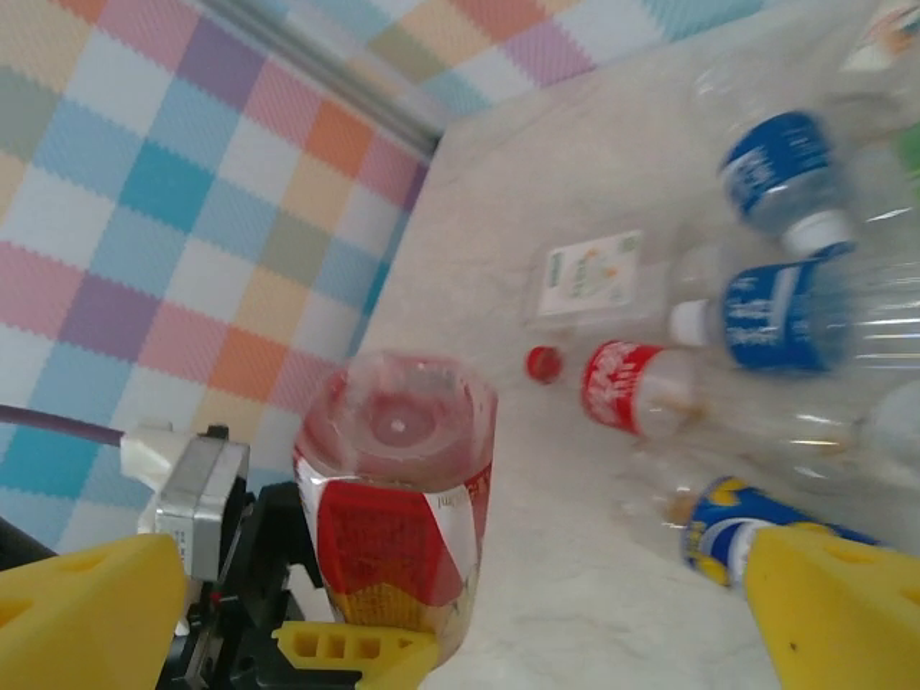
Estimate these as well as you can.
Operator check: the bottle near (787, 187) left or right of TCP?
For alignment with the bottle near (787, 187), the direction of travel is right.
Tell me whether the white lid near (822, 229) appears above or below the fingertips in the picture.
In the picture, the white lid near (822, 229) is above the fingertips.
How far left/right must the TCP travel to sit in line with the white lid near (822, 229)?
The side-to-side move that centers the gripper on the white lid near (822, 229) is 212 mm right.
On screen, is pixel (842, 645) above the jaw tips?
No.
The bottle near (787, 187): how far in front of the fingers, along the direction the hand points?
Counting only the direction the gripper points, the bottle near (787, 187) is ahead of the jaw tips by 274 mm.
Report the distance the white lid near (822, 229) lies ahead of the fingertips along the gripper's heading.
Depth-wise, along the approach, the white lid near (822, 229) lies in front of the fingers by 255 mm.
